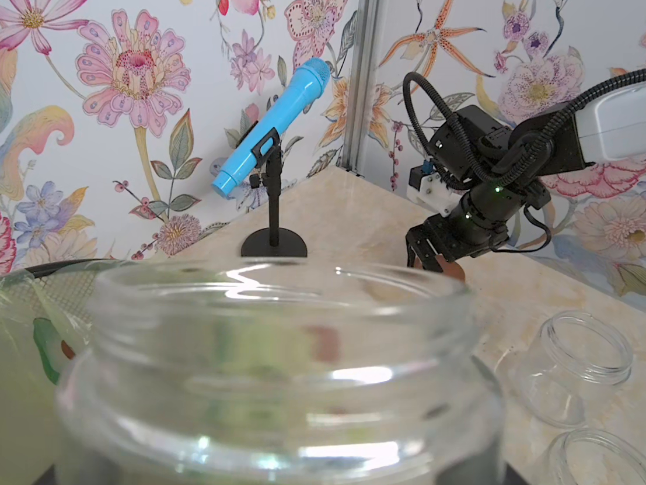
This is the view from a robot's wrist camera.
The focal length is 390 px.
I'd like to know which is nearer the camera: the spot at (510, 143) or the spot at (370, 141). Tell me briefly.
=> It's the spot at (510, 143).
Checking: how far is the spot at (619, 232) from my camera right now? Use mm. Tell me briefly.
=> Looks like 691 mm.
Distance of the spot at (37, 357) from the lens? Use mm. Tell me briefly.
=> The spot at (37, 357) sits about 227 mm away.
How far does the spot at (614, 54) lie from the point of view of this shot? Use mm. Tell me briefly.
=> It's 598 mm away.
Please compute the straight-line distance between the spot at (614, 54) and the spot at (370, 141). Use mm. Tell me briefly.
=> Straight line: 439 mm.
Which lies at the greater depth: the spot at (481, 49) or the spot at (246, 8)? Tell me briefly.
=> Probably the spot at (481, 49).
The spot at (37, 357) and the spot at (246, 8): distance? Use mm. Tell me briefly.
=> I'd say 520 mm.
